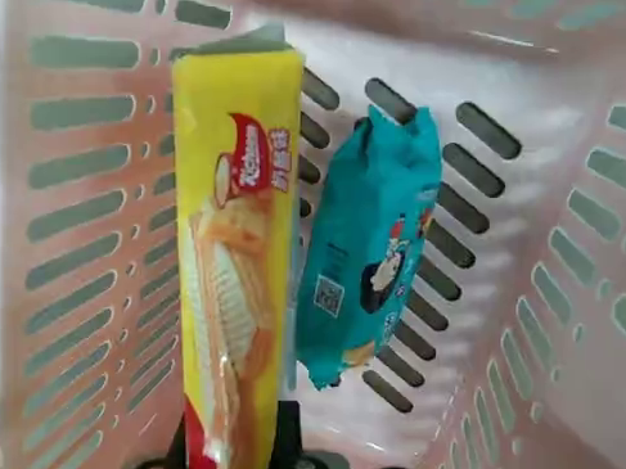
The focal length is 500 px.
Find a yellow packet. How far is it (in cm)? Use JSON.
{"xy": [235, 99], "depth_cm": 8.8}
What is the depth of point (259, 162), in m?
0.09
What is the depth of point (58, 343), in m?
0.17
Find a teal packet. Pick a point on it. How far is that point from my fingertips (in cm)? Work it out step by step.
Where the fingertips would meet: pixel (245, 423), depth ≈ 15.6 cm
Teal packet: pixel (375, 211), depth ≈ 19.0 cm
Ahead = object depth - fingertip depth = 19.0 - 15.6 = 3.4 cm
Right of the fingertips ≈ 4.8 cm
Down from the fingertips ≈ -6.9 cm
Total distance = √(ahead² + right² + down²) = √(3.4² + 4.8² + (-6.9)²) = 9.1 cm
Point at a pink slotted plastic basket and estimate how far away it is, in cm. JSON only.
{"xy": [523, 387], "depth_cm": 19.3}
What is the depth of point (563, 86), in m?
0.20
